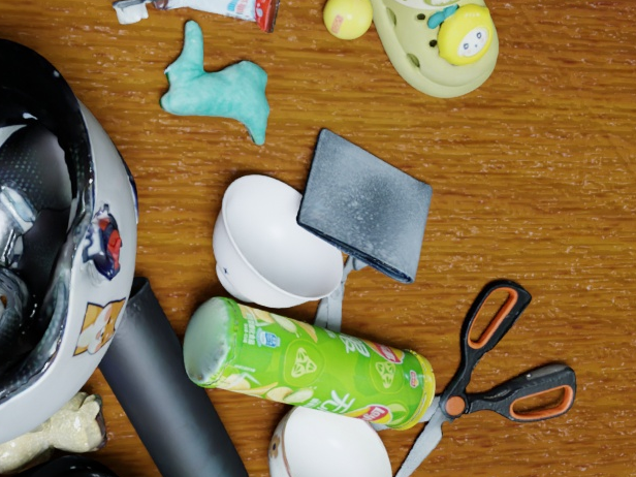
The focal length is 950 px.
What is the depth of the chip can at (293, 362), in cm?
78.1
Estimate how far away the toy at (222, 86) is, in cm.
75.5
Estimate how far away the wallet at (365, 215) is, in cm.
79.7
